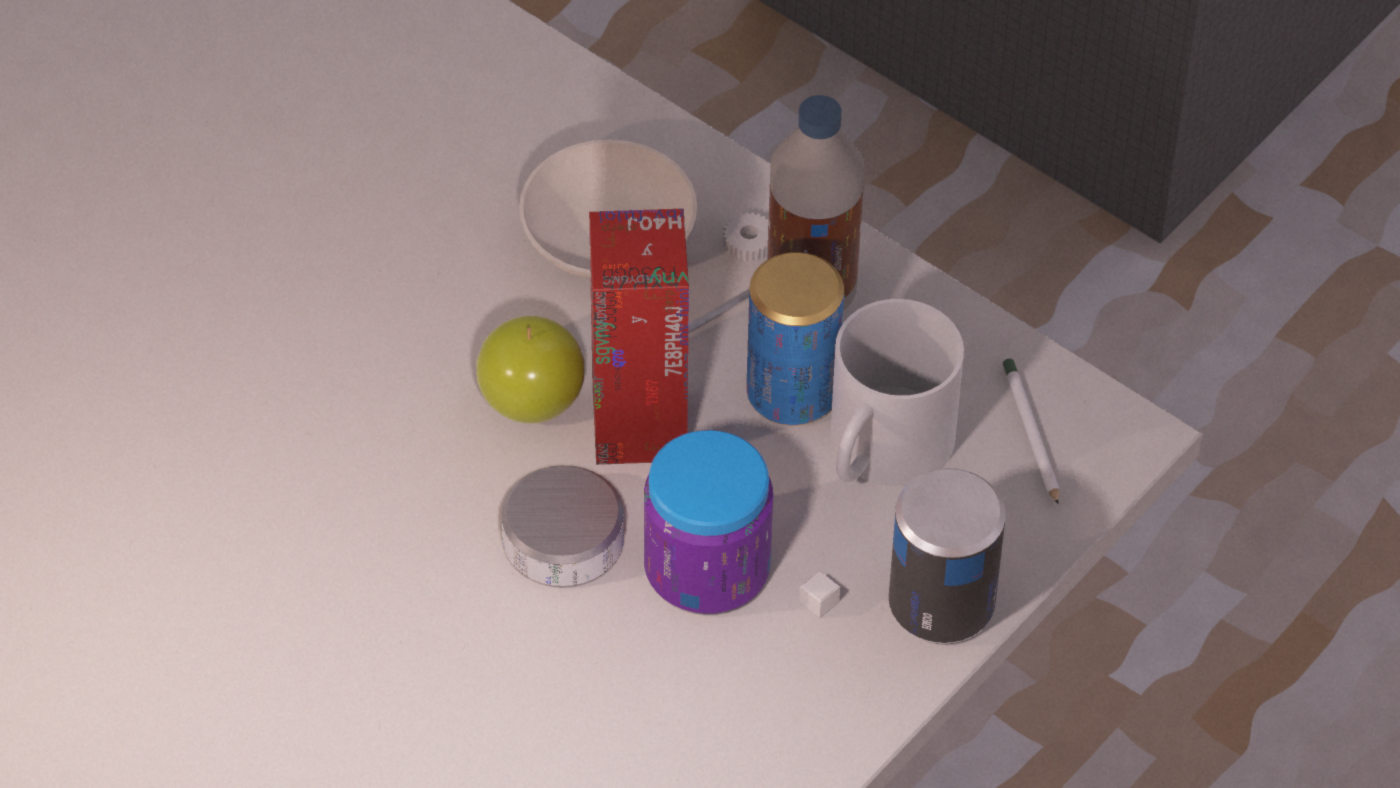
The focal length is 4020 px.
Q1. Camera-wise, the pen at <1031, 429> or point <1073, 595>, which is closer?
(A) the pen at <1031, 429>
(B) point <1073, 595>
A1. (A)

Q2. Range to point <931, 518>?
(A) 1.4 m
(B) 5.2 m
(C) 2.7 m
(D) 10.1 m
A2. (C)

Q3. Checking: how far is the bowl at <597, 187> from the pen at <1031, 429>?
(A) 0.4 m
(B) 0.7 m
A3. (A)

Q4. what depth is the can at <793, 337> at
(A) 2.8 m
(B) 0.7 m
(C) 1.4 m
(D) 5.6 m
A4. (A)

